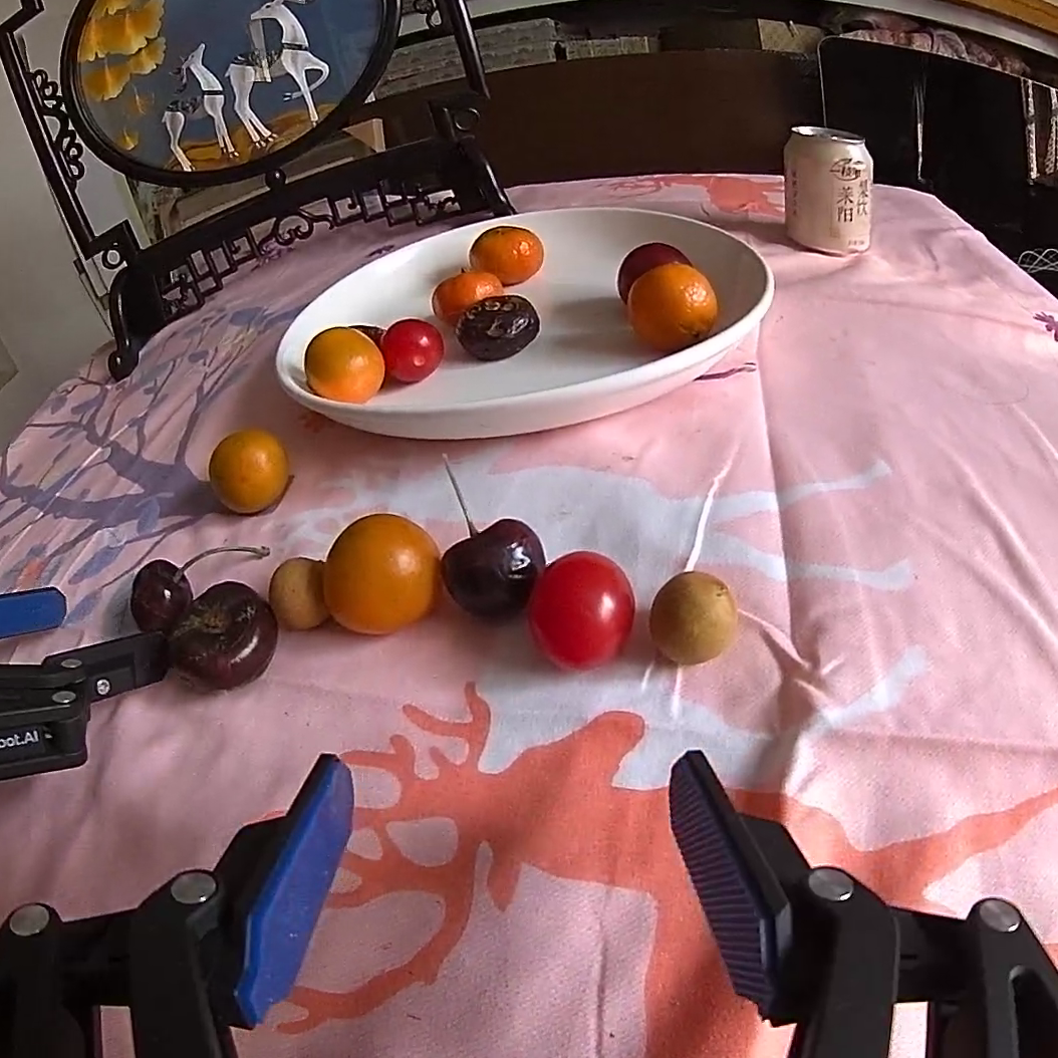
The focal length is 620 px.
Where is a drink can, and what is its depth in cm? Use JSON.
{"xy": [827, 162], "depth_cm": 28.6}
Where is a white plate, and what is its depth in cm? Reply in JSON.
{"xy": [576, 293], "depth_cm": 31.9}
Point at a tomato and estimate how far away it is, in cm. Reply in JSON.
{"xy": [582, 601], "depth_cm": 15.8}
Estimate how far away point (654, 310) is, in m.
0.239
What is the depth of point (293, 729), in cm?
17.8
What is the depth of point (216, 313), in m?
0.470
